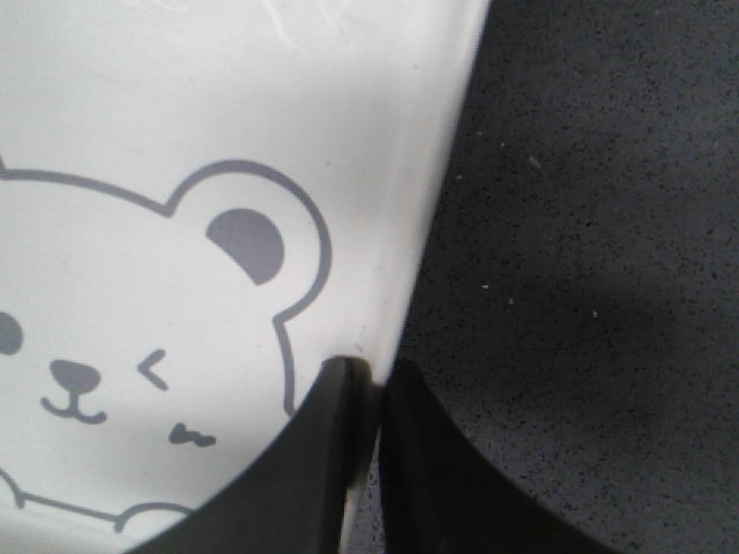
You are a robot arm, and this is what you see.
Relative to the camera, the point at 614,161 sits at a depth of 10.5 inches.
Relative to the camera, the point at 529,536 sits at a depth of 2.4 inches.
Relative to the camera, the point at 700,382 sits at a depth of 10.4 inches.
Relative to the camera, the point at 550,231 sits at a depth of 10.5 inches.
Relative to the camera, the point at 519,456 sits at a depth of 10.6 inches.
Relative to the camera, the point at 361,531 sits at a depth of 10.7 inches.
